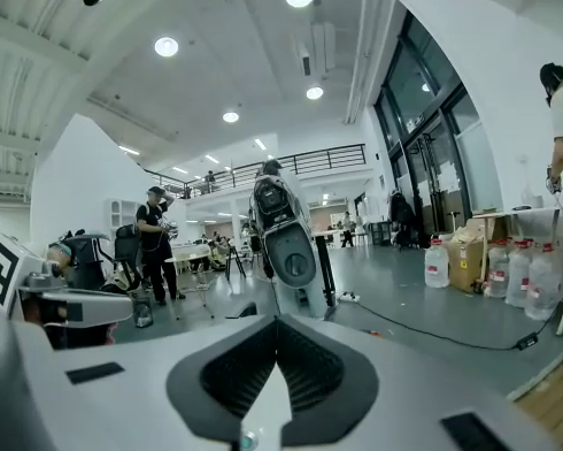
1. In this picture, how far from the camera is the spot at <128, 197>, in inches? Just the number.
124.5
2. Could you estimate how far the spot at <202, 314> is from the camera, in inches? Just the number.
70.8
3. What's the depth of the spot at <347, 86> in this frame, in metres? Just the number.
4.812
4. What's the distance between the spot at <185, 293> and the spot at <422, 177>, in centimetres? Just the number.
561.3
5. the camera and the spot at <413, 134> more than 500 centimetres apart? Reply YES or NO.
NO
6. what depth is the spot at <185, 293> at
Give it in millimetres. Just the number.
2605
